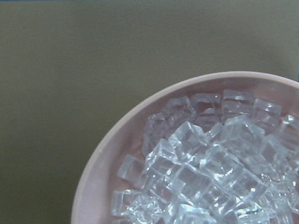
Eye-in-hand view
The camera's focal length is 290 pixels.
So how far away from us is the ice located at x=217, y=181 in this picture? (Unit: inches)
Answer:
8.3 in
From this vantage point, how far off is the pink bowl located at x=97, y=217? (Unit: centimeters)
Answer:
21.2 cm
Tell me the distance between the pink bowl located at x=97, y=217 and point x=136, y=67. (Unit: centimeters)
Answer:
13.1 cm
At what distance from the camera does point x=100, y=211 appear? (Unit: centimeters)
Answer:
21.8 cm
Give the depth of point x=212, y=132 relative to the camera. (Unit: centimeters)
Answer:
21.5 cm
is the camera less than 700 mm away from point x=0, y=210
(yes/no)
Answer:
yes
